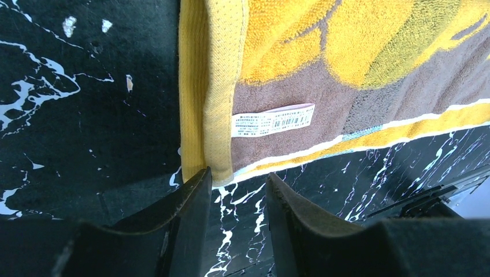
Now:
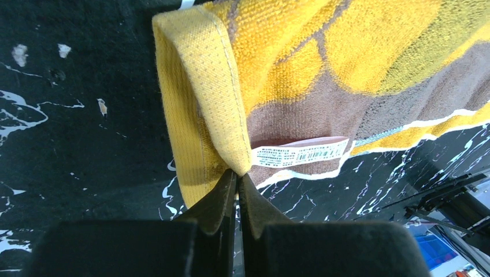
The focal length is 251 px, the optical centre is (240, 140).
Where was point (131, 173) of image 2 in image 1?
[144, 155]
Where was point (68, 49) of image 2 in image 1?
[110, 24]
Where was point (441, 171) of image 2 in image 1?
[417, 179]
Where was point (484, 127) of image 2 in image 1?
[451, 135]
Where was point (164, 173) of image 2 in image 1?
[174, 158]
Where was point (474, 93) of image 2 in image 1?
[439, 98]
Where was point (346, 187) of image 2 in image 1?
[335, 189]
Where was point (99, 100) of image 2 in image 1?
[127, 76]
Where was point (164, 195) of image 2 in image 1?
[171, 183]
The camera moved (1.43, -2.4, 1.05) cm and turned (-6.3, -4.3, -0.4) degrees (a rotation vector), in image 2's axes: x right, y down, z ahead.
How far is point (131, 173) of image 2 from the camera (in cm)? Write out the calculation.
Same point in image 1: (144, 155)
Lens distortion: small
With the camera's turn undone = (144, 155) rotated by (6.3, 4.3, 0.4) degrees = (165, 127)
Parallax in y = 127 - 173 = -46 px
Pixels from centre = 127 - 140 = -13 px
Depth = (focal length * move down - pixels from centre * move ahead) / parallax = (251 * (-2.4) - (-13) * 1.05) / (-46) = (-602.4 - (-13.65)) / (-46) = -588.75 / (-46) = 12.8 cm
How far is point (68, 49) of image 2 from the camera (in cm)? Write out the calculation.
Same point in image 1: (110, 24)
Lens distortion: small
With the camera's turn undone = (110, 24) rotated by (6.3, 4.3, 0.4) degrees = (127, -7)
Parallax in x = 127 - 68 = 59 px
Pixels from centre = 127 - 240 = -113 px
Depth = (focal length * move right - pixels from centre * move ahead) / parallax = (251 * 1.43 - (-113) * 1.05) / 59 = (358.93 - (-118.65)) / 59 = 477.58 / 59 = 8.1 cm
